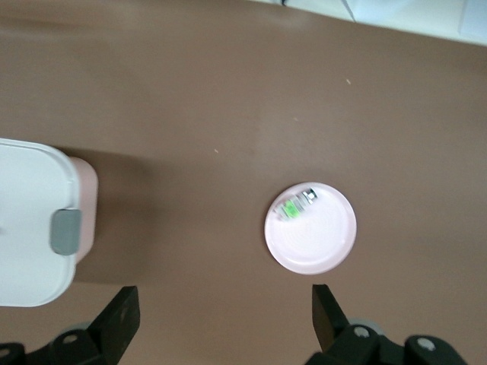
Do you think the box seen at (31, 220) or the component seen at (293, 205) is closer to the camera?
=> The box is nearer.
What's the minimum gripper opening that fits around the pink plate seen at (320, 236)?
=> Best guess: 7.3 inches.
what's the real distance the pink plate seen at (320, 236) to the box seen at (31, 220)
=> Approximately 19.6 inches.
